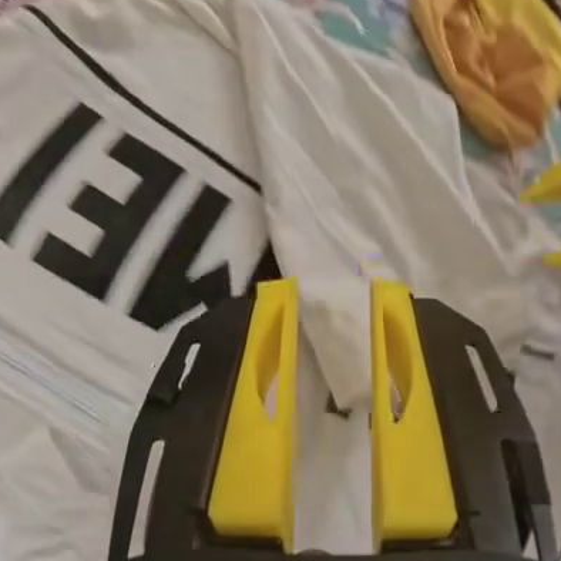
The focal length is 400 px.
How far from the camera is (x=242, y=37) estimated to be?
26.6 cm

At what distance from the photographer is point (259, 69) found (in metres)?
0.263

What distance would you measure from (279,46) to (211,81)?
0.057 metres

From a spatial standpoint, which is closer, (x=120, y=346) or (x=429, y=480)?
(x=429, y=480)

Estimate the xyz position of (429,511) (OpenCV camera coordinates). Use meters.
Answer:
(0.024, 0.040, 0.059)

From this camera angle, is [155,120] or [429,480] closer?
[429,480]

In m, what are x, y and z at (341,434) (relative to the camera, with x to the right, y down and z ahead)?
(0.037, 0.099, 0.244)

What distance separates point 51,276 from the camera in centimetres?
20.0

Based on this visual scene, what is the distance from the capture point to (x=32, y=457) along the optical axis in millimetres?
166

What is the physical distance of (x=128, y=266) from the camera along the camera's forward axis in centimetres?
21.9

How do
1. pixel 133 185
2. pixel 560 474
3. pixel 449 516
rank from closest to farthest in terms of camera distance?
pixel 449 516 → pixel 133 185 → pixel 560 474

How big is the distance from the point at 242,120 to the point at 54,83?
0.126 metres

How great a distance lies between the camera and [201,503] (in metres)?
0.065

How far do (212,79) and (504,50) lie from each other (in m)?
0.318

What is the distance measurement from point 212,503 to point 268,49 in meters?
0.284

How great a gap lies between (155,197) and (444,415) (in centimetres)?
20.6

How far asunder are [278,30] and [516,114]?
0.830 ft

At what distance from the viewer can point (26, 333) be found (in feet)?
0.620

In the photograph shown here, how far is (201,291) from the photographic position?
233 mm

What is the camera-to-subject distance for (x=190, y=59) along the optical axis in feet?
0.838

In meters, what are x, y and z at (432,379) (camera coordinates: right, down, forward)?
(0.033, 0.022, 0.082)

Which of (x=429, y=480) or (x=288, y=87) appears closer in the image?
(x=429, y=480)

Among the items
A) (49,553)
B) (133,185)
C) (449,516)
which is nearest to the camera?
(449,516)
